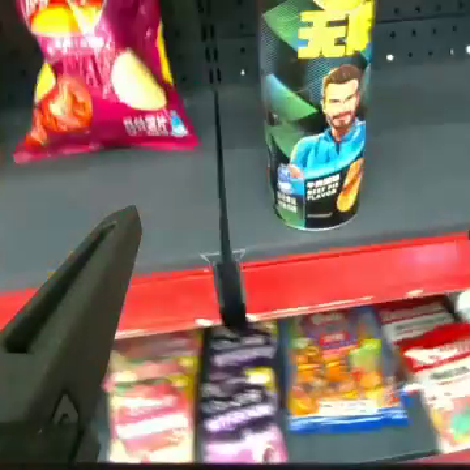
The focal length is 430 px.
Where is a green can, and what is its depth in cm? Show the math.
Pixel: (319, 118)
Edge pixels: (266, 115), (364, 115)
Apparent size = 364 - 266 = 98 px
Physical size ≈ 5.7 cm
Distance = focal length × physical size / apparent size = 430 × 5.7 / 98 = 25.0 cm
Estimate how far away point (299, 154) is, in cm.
25.3
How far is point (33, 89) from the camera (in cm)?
46.5
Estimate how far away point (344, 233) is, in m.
0.285
